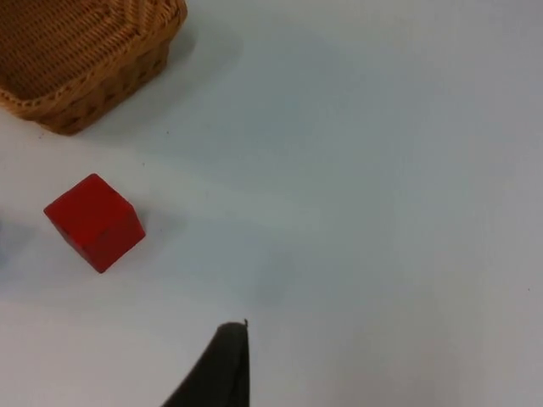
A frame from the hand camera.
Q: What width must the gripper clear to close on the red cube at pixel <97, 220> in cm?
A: 7 cm
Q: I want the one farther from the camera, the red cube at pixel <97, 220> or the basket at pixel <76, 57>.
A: The basket
